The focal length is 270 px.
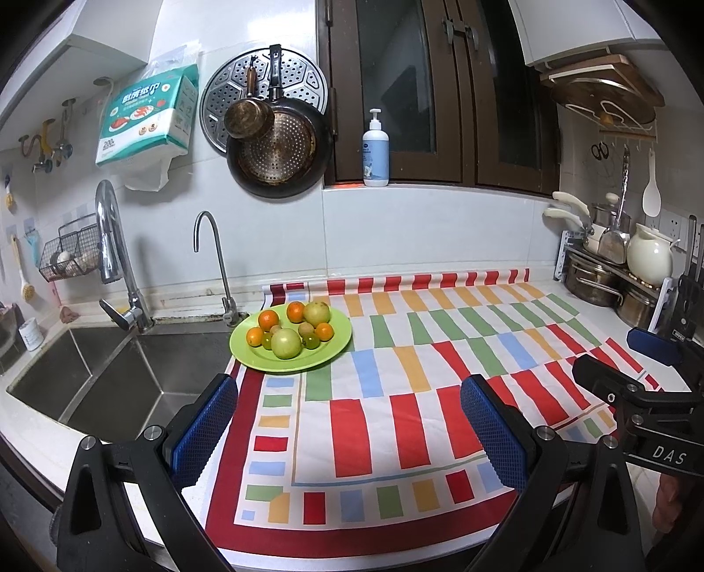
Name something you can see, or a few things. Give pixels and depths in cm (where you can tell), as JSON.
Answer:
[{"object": "green plate", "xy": [337, 348], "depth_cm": 42.2}, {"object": "pump bottle", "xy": [375, 152], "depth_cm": 53.6}, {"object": "steel sink", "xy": [110, 374]}]

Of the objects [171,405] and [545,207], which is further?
[545,207]

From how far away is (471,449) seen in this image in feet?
0.836

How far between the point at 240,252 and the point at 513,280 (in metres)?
0.733

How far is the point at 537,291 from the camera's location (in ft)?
1.975

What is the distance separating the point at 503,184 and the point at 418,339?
54.4 cm

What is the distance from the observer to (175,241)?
0.569m

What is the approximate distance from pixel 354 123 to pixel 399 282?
1.340 ft

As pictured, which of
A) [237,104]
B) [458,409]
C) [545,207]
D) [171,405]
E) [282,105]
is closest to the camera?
[458,409]

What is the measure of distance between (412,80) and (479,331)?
63.3 centimetres

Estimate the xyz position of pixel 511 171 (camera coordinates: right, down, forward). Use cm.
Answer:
(47.3, -37.1, 62.3)

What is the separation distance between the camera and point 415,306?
579 mm

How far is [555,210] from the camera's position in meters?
0.574

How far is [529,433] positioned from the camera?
0.211ft

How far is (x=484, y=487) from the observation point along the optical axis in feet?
0.676

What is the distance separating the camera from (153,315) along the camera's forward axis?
1.951 ft

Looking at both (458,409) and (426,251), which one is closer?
(458,409)

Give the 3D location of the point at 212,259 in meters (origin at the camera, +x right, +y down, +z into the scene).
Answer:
(-0.336, -0.097, 0.602)
